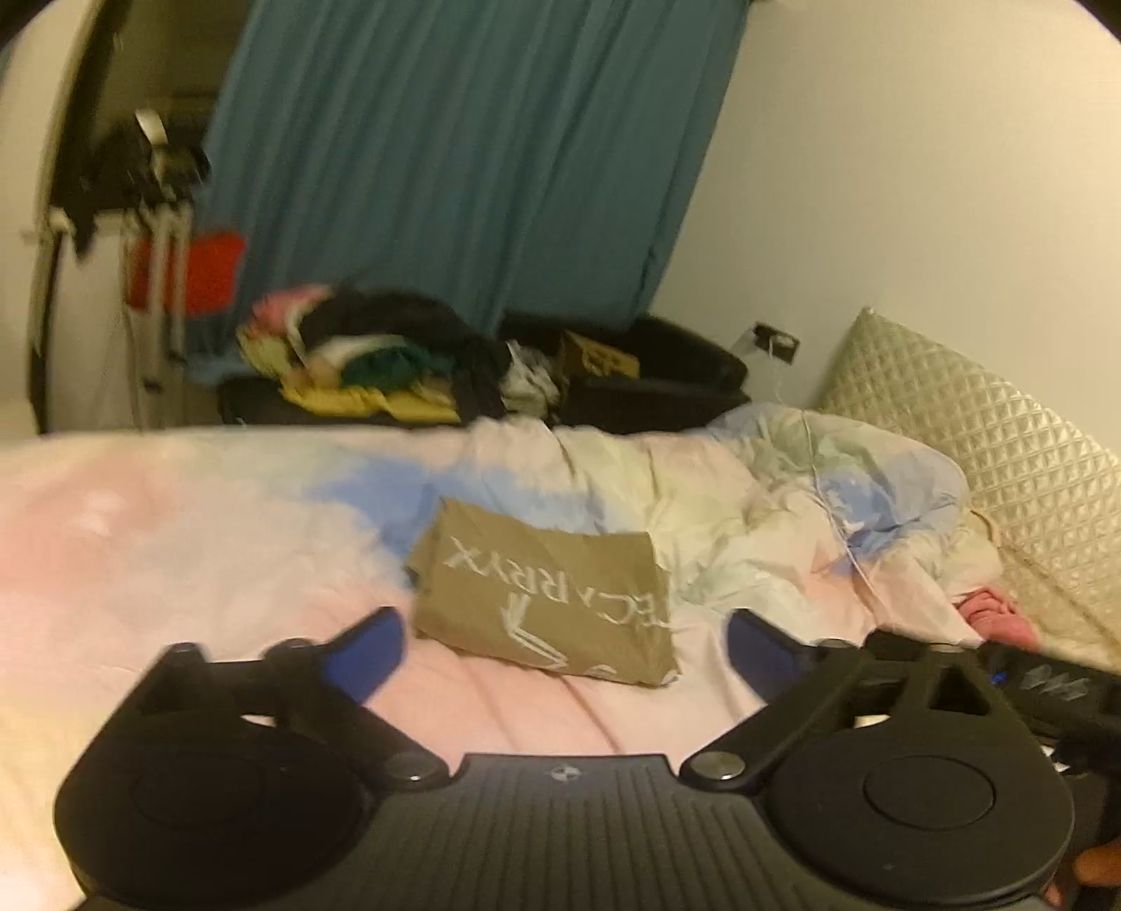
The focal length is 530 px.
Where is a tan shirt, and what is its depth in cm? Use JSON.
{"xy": [547, 596], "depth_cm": 55.8}
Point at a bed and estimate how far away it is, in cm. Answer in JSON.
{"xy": [176, 547], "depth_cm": 47.4}
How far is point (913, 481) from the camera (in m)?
1.056
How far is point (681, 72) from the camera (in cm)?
154.3
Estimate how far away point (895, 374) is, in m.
1.409
